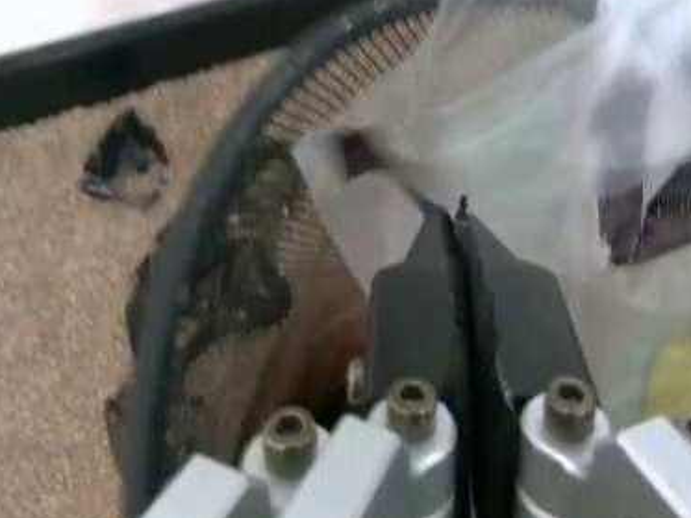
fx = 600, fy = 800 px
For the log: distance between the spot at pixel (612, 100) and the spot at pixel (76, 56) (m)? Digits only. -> 0.374
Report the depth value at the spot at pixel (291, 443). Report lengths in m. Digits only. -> 0.088
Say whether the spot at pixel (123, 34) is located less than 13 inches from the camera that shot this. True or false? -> false
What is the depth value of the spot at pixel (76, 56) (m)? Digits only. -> 0.439
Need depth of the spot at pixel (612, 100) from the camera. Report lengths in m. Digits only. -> 0.198
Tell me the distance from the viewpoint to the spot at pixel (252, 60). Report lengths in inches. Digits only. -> 19.8
